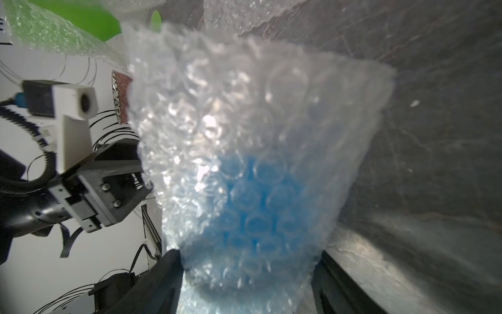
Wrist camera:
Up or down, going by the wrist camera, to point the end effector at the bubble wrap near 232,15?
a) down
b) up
b)
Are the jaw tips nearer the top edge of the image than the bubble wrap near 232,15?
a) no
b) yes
a)
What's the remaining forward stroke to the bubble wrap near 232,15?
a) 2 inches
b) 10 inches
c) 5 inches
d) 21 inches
c)
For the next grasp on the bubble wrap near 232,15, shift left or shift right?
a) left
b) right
a)
